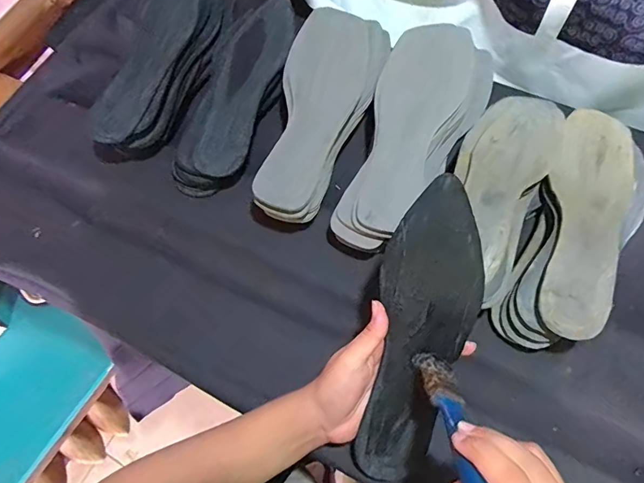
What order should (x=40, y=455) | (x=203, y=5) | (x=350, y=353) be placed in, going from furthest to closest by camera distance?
(x=40, y=455)
(x=203, y=5)
(x=350, y=353)

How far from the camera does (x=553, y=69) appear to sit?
0.659 m

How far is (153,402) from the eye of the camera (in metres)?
0.889

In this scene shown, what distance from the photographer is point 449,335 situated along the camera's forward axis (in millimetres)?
341

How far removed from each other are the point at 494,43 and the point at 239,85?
430mm

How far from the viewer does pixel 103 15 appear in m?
0.600

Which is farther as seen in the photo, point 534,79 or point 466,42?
point 534,79

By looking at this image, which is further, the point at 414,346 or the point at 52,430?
the point at 52,430

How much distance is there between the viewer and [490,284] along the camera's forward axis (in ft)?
1.214

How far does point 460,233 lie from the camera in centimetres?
32.5

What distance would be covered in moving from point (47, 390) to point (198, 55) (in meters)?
0.567

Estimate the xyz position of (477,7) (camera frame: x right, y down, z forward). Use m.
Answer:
(0.249, -0.373, 0.665)

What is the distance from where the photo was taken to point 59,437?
67.3 centimetres

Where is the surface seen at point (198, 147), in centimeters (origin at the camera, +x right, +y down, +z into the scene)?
(-13.4, -10.3, 47.0)

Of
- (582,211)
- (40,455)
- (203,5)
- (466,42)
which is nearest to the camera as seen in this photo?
(582,211)

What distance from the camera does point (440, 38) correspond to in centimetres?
46.2

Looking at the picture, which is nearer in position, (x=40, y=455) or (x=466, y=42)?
(x=466, y=42)

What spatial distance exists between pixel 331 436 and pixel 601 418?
9.75 inches

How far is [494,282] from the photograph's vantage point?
0.376m

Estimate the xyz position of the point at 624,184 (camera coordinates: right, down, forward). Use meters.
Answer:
(0.309, -0.058, 0.425)

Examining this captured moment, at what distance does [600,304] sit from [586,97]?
17.89 inches

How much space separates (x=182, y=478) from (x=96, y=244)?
266 millimetres

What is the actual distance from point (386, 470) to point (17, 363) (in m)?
0.645
